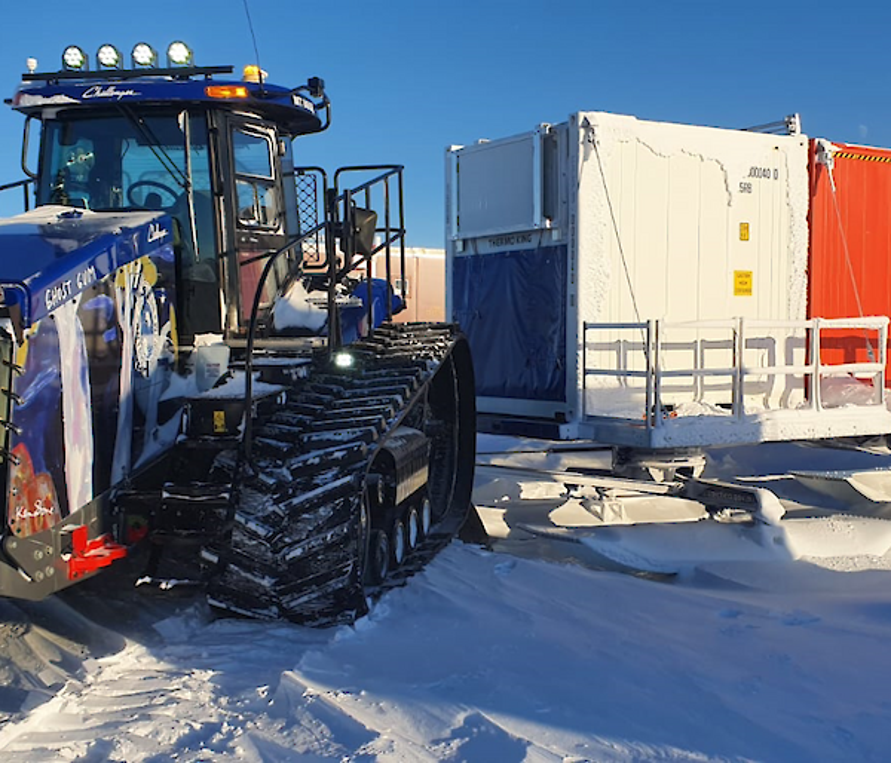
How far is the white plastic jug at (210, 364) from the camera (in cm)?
498.4
